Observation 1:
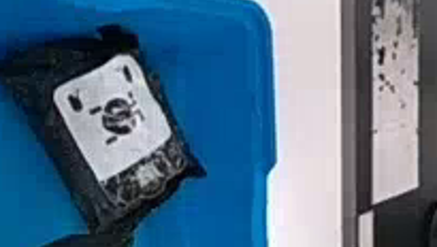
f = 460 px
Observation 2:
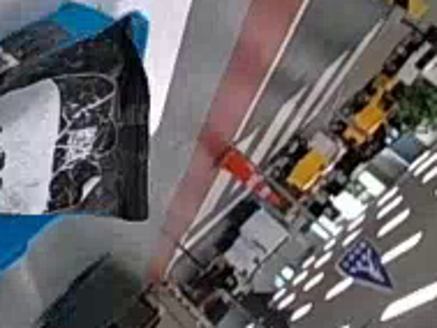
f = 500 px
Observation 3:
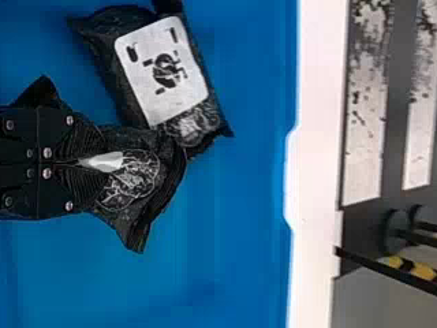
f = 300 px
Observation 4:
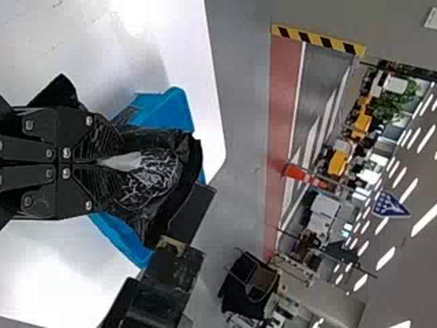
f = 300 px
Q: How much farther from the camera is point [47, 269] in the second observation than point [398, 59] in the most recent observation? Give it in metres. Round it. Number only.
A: 1.42
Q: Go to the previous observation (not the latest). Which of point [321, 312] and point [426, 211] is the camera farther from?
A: point [426, 211]
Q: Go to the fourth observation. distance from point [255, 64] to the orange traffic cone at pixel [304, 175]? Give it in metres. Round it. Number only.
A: 3.16
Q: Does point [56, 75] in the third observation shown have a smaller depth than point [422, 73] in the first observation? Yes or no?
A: Yes
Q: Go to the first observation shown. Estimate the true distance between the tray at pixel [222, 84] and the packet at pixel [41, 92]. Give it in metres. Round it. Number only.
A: 0.12
